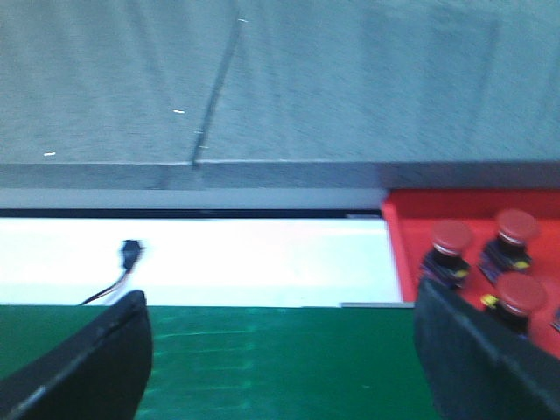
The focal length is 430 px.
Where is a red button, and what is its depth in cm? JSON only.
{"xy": [451, 235], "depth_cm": 39.8}
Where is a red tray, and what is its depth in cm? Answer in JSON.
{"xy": [411, 210], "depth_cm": 51.2}
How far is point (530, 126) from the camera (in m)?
0.495
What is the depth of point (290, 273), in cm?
47.3
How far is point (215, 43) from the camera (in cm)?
72.1
